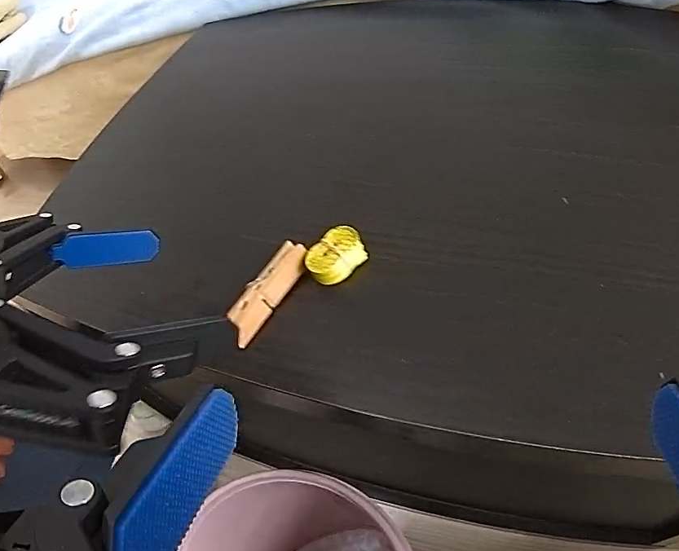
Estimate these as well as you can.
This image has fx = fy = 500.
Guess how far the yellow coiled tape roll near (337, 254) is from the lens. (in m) 0.248m
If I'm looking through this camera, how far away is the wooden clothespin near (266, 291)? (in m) 0.249m
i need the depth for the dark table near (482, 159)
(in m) 0.276m
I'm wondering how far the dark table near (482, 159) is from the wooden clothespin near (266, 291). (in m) 0.143m
